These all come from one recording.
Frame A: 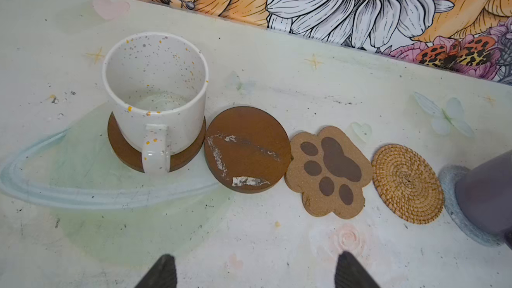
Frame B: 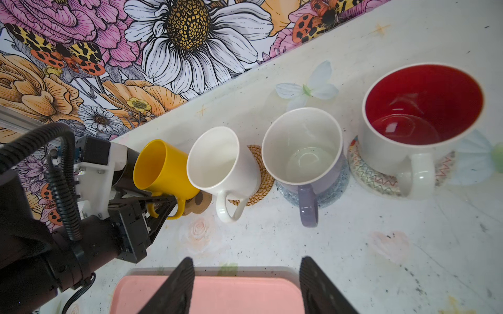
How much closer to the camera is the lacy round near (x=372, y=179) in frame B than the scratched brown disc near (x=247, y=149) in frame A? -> 0.097m
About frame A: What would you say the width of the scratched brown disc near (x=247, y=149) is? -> about 0.108m
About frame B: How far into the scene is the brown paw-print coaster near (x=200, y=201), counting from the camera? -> about 0.338m
